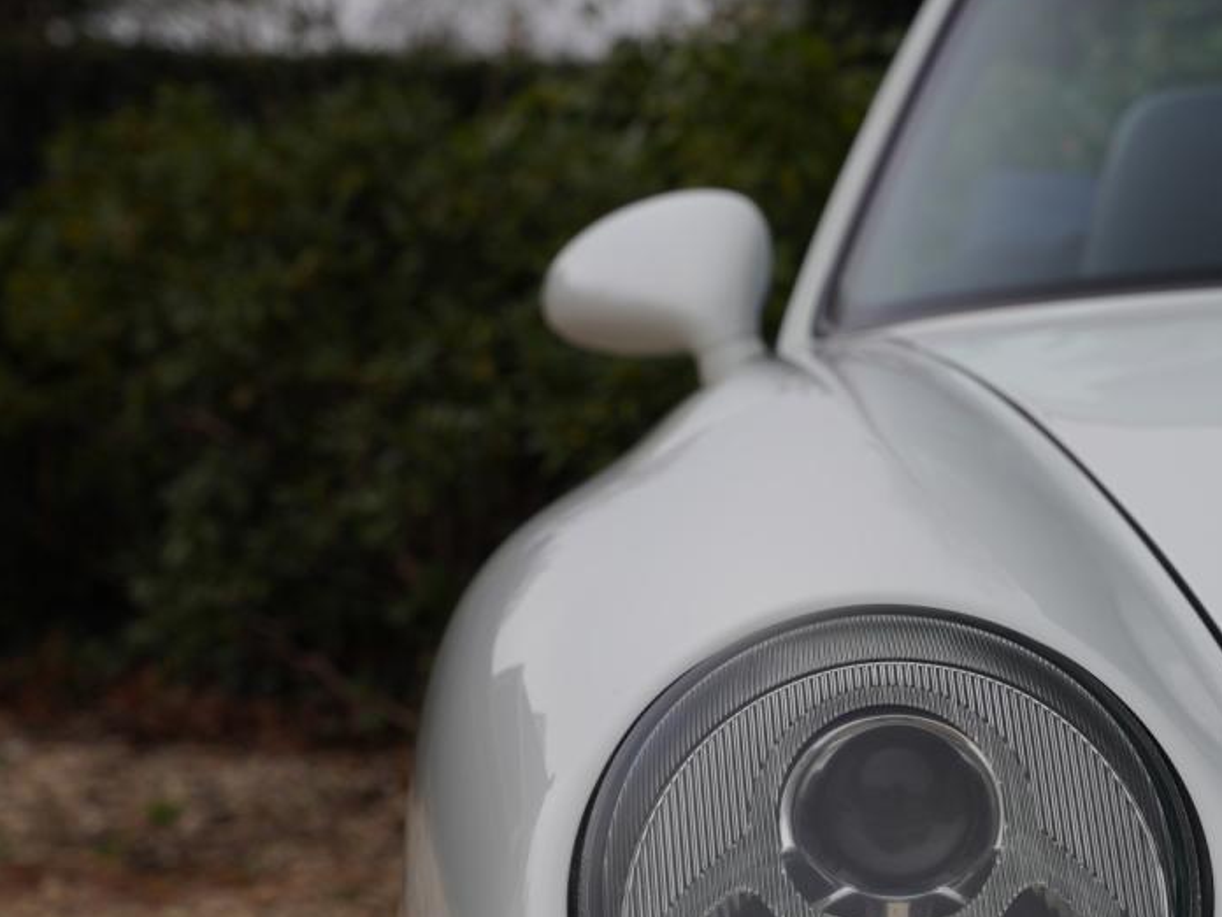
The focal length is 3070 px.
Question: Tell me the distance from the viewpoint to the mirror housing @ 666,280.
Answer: About 198.8 centimeters.

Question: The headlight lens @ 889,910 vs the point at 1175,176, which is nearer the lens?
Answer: That's the headlight lens @ 889,910.

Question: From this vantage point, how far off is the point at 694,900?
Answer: Looks like 115.9 centimeters.

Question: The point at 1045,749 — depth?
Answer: Approximately 118.1 centimeters.

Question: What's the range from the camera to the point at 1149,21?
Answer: The camera is 213.9 centimeters from the point at 1149,21.

